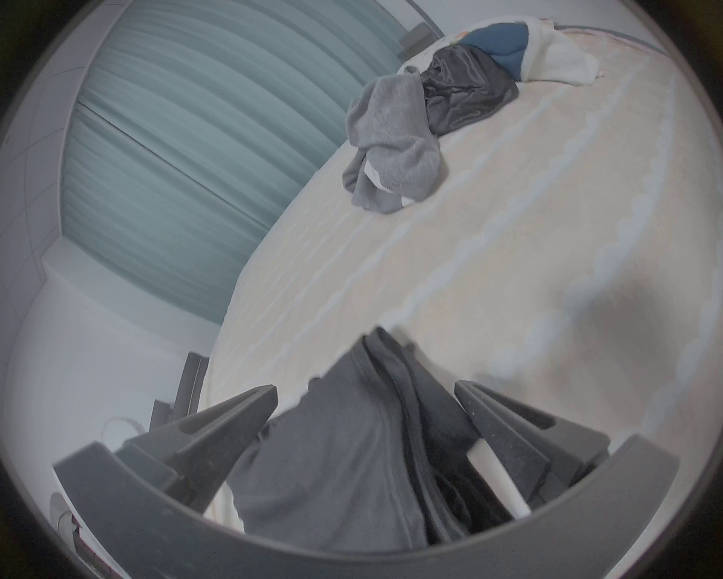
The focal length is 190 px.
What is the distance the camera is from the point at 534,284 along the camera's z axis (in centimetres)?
9.1

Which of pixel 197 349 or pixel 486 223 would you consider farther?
pixel 197 349

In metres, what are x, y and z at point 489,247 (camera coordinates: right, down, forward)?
(0.090, -0.030, 0.121)

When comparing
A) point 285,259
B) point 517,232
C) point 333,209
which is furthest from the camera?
point 285,259

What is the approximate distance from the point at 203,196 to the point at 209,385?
1322 mm

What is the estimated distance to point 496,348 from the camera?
0.093 metres

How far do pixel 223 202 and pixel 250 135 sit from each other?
0.526 metres

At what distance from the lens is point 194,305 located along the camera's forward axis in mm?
1814

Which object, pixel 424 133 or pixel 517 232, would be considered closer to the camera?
pixel 517 232

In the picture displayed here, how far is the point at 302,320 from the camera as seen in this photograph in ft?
0.863

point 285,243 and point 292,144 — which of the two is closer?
point 285,243

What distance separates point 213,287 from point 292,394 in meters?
2.077

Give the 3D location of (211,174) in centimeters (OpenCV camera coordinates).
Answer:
(-105.0, -81.0, 104.0)

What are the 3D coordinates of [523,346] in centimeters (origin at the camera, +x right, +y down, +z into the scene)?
(8.6, 3.0, 8.3)

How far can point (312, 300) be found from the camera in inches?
10.54

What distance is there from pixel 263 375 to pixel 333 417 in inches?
8.20

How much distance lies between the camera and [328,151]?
43.95 inches

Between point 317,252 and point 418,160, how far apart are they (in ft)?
0.724

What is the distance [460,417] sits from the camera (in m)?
0.081

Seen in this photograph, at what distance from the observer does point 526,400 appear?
71 mm

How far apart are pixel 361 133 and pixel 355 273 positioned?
0.635 feet

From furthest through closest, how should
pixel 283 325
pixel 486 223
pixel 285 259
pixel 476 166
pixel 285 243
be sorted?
pixel 285 243 > pixel 285 259 > pixel 283 325 > pixel 476 166 > pixel 486 223

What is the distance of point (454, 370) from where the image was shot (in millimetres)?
105
